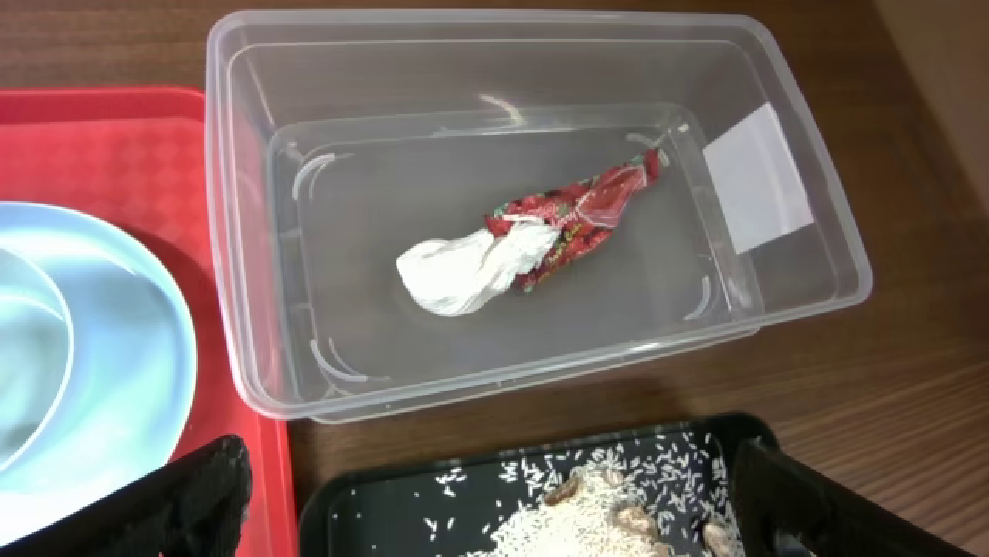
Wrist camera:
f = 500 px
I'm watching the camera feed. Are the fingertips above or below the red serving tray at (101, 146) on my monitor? below
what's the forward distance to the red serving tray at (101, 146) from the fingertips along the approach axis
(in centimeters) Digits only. 22.4
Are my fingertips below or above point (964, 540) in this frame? above
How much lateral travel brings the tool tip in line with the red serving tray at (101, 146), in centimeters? 23.0 to the left
